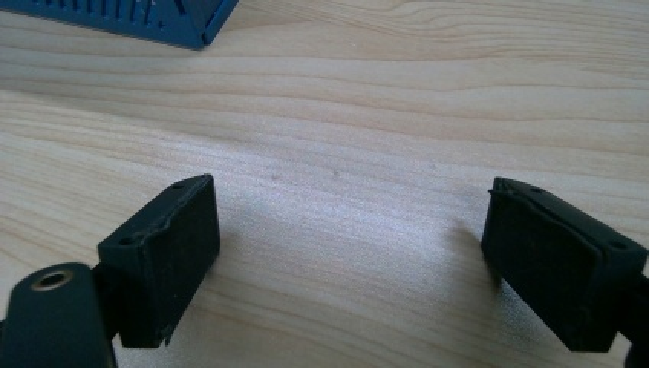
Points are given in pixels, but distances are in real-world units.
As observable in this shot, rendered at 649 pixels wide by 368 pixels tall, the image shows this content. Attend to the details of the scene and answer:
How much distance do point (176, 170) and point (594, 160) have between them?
0.146 meters

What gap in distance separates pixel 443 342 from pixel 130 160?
0.114 m

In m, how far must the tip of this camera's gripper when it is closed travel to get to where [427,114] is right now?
0.046

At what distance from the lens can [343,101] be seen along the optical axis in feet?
0.416

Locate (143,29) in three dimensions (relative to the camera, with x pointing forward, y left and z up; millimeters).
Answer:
(135, 74, 63)

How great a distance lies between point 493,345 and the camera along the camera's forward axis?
0.295 feet

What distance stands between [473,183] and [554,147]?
1.41 inches

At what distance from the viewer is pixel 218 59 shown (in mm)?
136

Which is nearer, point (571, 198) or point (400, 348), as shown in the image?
point (400, 348)

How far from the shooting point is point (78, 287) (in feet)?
0.177

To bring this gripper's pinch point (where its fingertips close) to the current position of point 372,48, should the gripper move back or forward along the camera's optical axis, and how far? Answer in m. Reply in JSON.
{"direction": "forward", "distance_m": 0.028}

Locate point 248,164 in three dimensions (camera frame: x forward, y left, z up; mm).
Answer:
(114, 26, 6)

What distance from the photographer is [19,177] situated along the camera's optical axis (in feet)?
0.362

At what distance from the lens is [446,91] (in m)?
0.130

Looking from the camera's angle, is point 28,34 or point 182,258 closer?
point 182,258

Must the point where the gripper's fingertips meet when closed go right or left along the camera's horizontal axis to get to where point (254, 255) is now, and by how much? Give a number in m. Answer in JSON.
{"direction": "left", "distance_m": 0.030}

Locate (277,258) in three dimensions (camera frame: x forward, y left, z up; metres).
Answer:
(0.100, 0.014, -0.022)

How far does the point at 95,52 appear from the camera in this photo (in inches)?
5.38

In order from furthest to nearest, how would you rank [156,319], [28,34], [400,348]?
[28,34], [400,348], [156,319]

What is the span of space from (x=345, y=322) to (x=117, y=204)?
0.080m

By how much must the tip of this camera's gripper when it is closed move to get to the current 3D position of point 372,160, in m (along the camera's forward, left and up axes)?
(0.003, -0.008, 0.015)

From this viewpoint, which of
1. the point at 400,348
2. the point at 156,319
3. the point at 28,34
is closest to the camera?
the point at 156,319

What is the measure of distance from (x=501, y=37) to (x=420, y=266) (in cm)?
11.1

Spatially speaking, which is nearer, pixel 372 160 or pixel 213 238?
pixel 213 238

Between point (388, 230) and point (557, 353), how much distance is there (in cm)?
5.5

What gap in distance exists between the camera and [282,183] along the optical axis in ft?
0.364

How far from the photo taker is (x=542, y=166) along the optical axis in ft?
0.379
